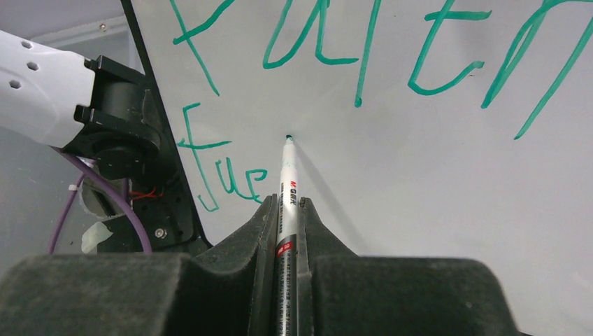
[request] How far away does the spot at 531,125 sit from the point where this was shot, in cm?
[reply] Its depth is about 14.3 centimeters.
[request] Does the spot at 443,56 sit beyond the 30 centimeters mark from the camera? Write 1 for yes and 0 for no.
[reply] 0
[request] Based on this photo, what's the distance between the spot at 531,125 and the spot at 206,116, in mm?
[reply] The distance is about 180 millimeters.
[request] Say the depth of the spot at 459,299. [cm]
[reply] Depth: 3.2 centimeters.
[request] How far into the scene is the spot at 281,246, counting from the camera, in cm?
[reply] Depth: 11.3 centimeters.
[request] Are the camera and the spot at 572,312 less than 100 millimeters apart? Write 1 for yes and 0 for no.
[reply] 0
